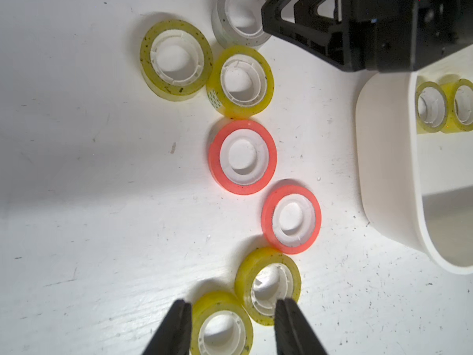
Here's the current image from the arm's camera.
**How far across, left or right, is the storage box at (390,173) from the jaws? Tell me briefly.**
Estimate: 4.5 inches to the right.

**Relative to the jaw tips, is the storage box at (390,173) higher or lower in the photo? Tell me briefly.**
In the photo, the storage box at (390,173) appears higher than the jaw tips.

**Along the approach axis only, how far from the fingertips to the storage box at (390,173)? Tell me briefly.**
Still 4.2 inches.

